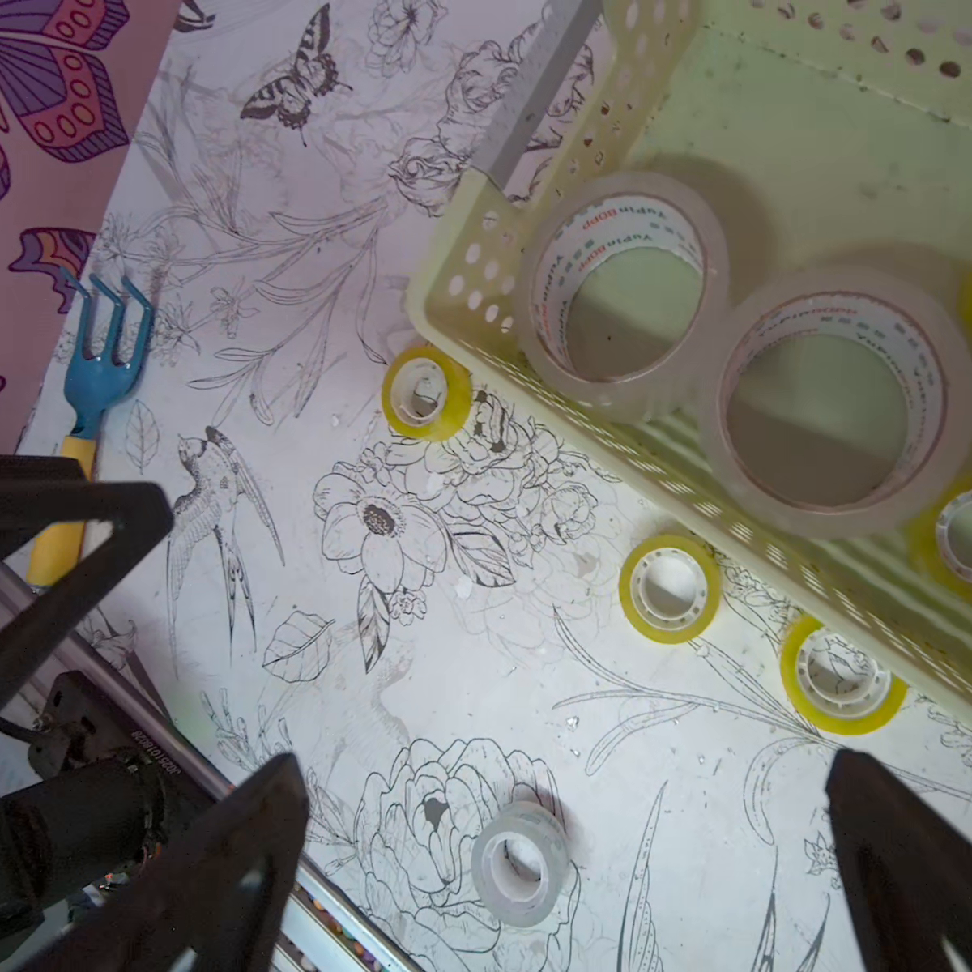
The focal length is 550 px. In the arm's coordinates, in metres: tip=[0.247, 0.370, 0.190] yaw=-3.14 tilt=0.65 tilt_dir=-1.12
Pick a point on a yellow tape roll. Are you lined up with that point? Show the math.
Yellow tape roll: at (850, 706)
Where the gripper would land, going straight down: (683, 639)
Gap right in the picture ~ 0.069 m
Gap up in the picture ~ -0.023 m
Picture right, in the arm's axes = (cos(yaw), sin(yaw)) = (cos(-3.14), sin(-3.14)) = (-1.000, -0.002)
Picture up, in the arm's axes = (-sin(yaw), cos(yaw)) = (0.002, -1.000)
Move = gap right * picture right + gap up * picture up = 0.069 * (-1.000, -0.002) + (-0.023) * (0.002, -1.000) = (-0.069, 0.023) m
Goal = tip + move = (0.247, 0.370) + (-0.069, 0.023) = (0.178, 0.393) m
Length of the move = sqrt((-0.069)**2 + 0.023**2) = 0.073 m
Lined up (within 0.02 m)? 0.073 >= 0.02, so no
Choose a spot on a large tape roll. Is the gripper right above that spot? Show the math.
Large tape roll: at (634, 211)
Where the gripper would land, going straight down: (683, 639)
Gap right in the picture ~ -0.017 m
Gap up in the picture ~ 0.182 m
Picture right, in the arm's axes = (cos(yaw), sin(yaw)) = (cos(-3.14), sin(-3.14)) = (-1.000, -0.002)
Picture up, in the arm's axes = (-sin(yaw), cos(yaw)) = (0.002, -1.000)
Move = gap right * picture right + gap up * picture up = -0.017 * (-1.000, -0.002) + 0.182 * (0.002, -1.000) = (0.017, -0.182) m
Goal = tip + move = (0.247, 0.370) + (0.017, -0.182) = (0.264, 0.188) m
Length of the move = sqrt(0.017**2 + (-0.182)**2) = 0.183 m
Lined up (within 0.02 m)? 0.183 >= 0.02, so no
